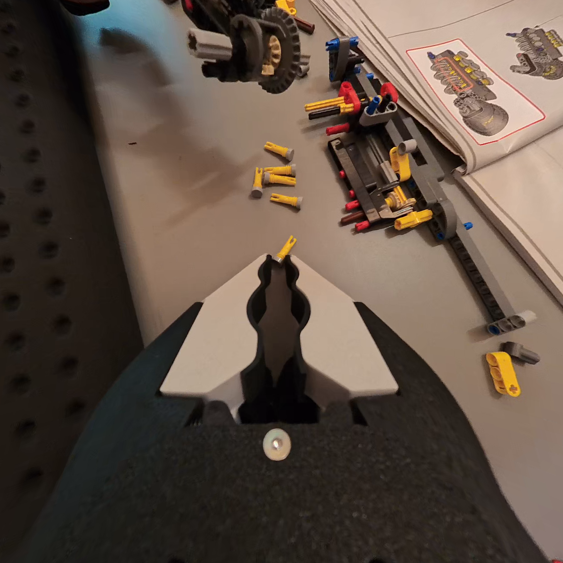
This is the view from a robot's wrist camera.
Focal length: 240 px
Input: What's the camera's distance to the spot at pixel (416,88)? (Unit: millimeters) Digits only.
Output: 173
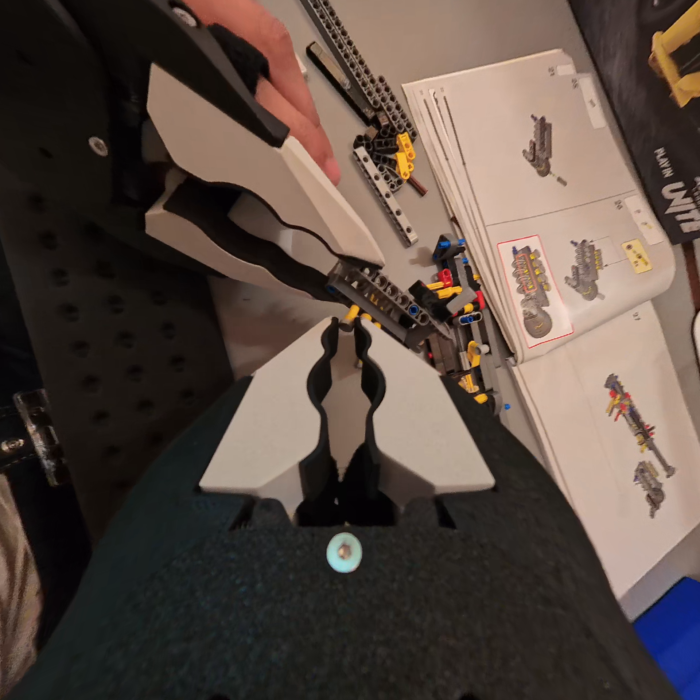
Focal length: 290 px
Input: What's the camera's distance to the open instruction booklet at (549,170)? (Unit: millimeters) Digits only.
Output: 285
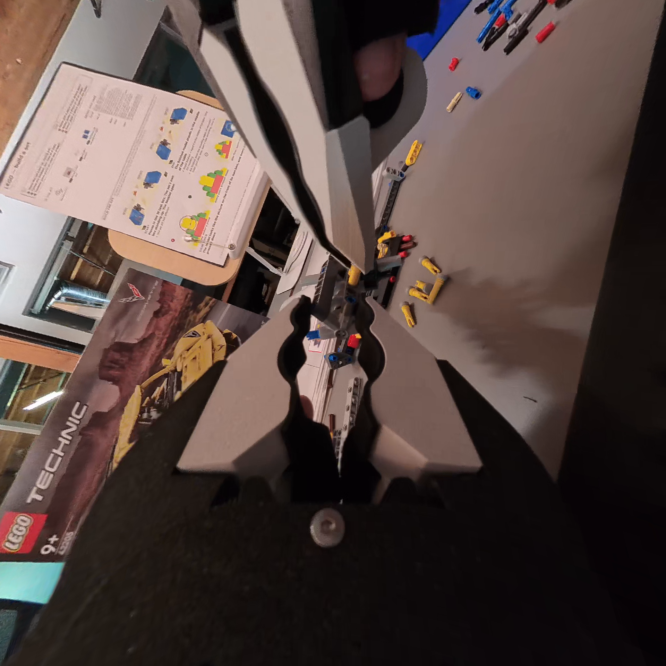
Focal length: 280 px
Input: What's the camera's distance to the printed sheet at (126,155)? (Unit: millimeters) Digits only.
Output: 513
